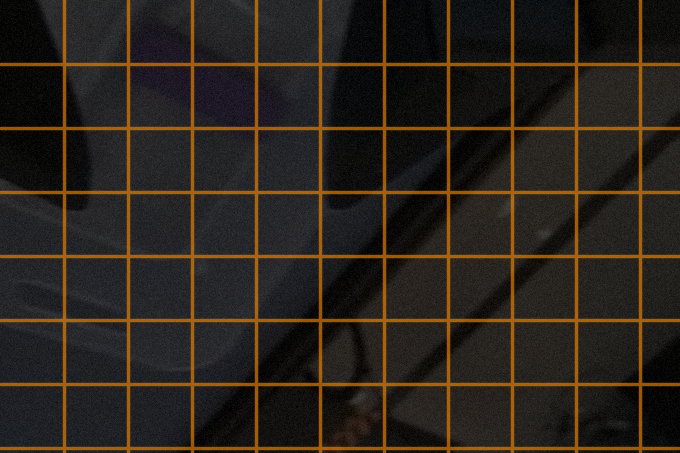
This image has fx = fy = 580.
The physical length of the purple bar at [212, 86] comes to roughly 3.1 inches.
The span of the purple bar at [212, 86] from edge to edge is 1.1 inches.
